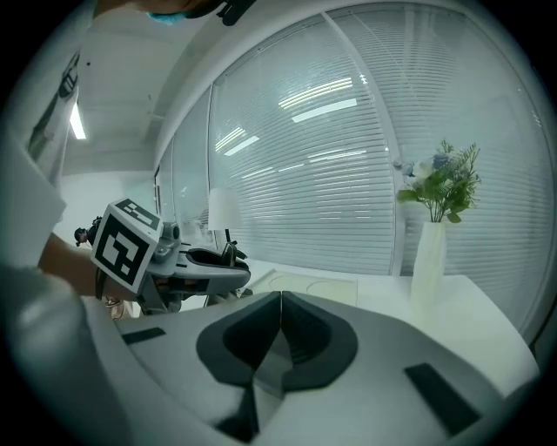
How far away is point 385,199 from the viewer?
0.381m

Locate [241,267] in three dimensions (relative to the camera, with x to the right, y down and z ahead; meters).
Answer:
(-0.057, 0.065, 0.185)

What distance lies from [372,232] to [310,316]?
18.71 inches

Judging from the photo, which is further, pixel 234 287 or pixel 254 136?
pixel 254 136

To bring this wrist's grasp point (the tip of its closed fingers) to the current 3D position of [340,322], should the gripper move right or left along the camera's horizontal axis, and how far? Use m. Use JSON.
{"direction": "right", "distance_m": 0.039}

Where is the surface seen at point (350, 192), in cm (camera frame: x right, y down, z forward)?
(26.2, -11.6, 44.9)

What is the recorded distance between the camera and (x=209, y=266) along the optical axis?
0.153 m

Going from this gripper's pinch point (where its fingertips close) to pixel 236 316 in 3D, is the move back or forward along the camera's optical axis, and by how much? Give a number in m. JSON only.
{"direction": "back", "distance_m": 0.042}

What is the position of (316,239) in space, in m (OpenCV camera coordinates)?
(0.155, 0.068, 0.545)

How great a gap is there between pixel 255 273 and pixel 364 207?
1.721 feet

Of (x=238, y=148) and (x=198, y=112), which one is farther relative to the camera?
(x=198, y=112)

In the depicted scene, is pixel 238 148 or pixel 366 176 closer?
pixel 366 176

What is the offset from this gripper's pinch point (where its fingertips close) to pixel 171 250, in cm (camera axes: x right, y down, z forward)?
(-12.2, -2.2, 2.3)

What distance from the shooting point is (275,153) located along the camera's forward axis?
1.951ft

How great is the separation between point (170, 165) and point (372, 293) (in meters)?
2.667

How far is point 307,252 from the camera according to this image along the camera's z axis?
571 mm

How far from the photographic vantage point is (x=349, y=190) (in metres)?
0.448

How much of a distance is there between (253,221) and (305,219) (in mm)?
306

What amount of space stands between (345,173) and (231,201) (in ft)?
1.549

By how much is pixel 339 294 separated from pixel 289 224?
40.0 cm

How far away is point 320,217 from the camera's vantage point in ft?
1.711

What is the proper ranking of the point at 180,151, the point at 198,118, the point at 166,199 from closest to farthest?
1. the point at 198,118
2. the point at 180,151
3. the point at 166,199

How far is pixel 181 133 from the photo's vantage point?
129.8 cm

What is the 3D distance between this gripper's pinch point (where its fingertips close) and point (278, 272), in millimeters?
290

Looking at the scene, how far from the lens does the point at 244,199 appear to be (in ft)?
2.458

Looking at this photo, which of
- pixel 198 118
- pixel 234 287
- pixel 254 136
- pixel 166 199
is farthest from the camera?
pixel 166 199

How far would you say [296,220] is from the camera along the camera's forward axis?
0.585m
